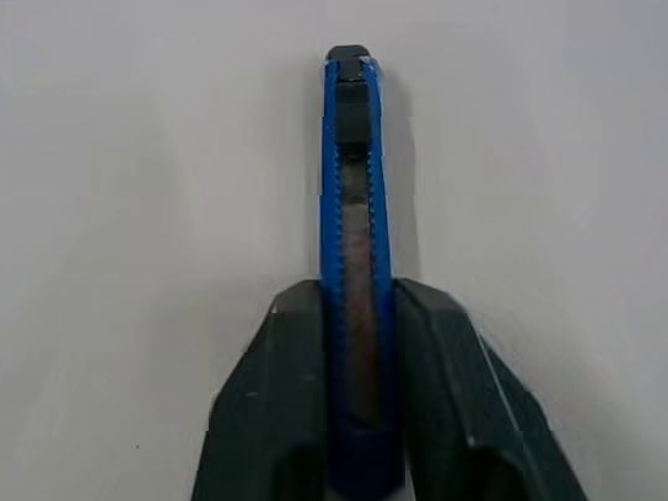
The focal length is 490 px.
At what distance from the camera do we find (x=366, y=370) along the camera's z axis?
82 mm

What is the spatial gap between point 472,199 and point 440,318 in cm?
5.5

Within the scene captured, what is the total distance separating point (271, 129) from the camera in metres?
0.128

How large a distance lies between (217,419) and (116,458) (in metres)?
0.044

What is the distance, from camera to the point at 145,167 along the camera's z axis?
12.2 cm

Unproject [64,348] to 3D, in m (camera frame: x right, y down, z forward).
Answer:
(-0.058, 0.021, 0.102)

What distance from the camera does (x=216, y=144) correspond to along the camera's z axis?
126mm

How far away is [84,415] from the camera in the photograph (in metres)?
0.097

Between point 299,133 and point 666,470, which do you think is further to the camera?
point 299,133

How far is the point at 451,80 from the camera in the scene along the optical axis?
13.4 centimetres

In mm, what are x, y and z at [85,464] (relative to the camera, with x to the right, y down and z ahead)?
(-48, 42, 92)

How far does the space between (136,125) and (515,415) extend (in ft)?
0.378

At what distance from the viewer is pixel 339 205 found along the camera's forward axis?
3.98 inches

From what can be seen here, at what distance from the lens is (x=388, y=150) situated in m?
0.125

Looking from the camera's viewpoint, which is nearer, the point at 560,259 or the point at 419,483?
the point at 419,483

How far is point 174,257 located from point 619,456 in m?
0.099

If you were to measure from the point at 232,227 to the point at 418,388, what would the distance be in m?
0.063

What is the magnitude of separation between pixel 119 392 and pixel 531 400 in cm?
7.9

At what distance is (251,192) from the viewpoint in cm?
11.9

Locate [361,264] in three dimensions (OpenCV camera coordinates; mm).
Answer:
(5, 3, 94)
